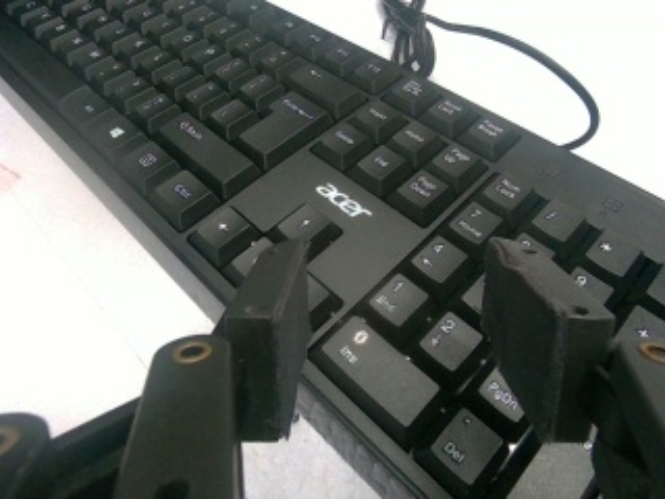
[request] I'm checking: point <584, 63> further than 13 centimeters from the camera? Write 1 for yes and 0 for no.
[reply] 1
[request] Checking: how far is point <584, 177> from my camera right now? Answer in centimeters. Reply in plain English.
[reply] Measured from the camera, point <584, 177> is 15.6 centimeters away.
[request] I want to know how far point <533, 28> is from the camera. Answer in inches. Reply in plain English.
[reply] From the viewpoint of this photo, point <533, 28> is 10.0 inches away.
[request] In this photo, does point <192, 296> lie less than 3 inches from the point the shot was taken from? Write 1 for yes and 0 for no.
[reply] 0
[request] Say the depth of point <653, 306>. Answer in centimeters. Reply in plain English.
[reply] The z-distance from the camera to point <653, 306> is 12.4 centimeters.
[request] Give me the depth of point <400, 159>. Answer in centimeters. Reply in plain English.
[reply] The distance between the lens and point <400, 159> is 16.3 centimeters.
